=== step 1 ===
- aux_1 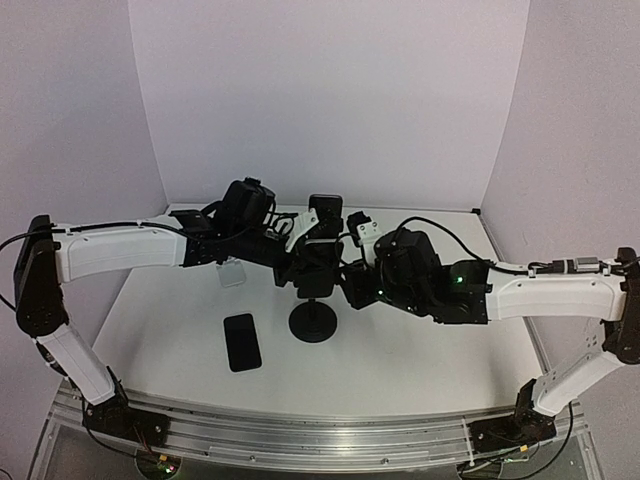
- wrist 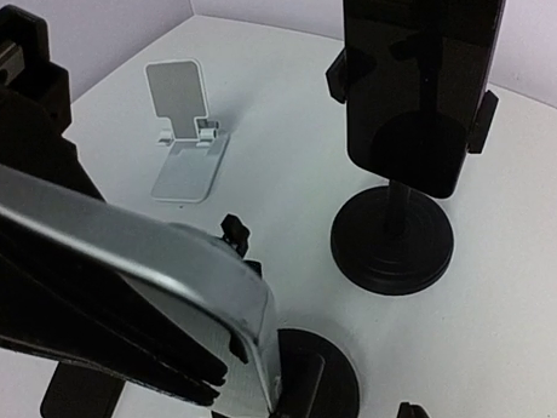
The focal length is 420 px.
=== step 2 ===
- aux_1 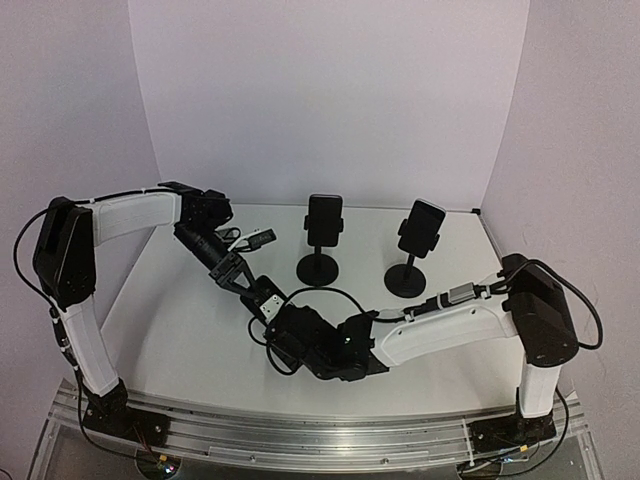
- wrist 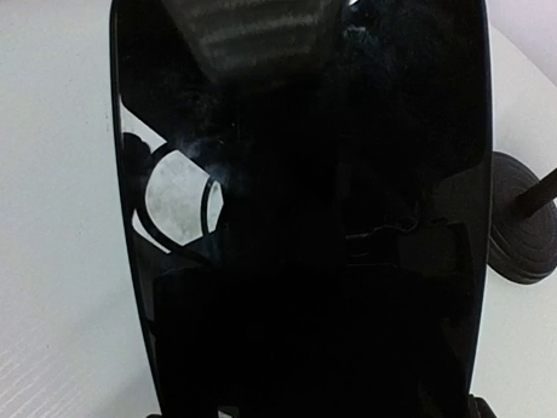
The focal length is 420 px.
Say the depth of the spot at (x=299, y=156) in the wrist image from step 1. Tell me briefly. 45.6 centimetres or so.
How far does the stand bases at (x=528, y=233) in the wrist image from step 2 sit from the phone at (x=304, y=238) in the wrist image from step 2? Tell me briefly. That's roughly 26.8 centimetres.
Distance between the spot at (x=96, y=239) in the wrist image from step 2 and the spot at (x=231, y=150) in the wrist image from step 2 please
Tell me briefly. Around 15.4 centimetres.
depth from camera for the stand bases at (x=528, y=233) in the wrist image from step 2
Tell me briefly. Close to 27.3 centimetres.
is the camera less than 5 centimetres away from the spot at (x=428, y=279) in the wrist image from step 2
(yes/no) No
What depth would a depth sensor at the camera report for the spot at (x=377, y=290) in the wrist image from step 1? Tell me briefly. 33.7 centimetres.
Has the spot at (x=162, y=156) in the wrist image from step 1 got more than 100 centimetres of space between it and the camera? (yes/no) No
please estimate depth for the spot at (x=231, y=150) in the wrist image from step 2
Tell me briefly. The depth is 7.5 centimetres.
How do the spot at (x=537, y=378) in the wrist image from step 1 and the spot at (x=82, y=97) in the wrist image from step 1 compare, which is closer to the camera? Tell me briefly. That would be the spot at (x=537, y=378) in the wrist image from step 1.
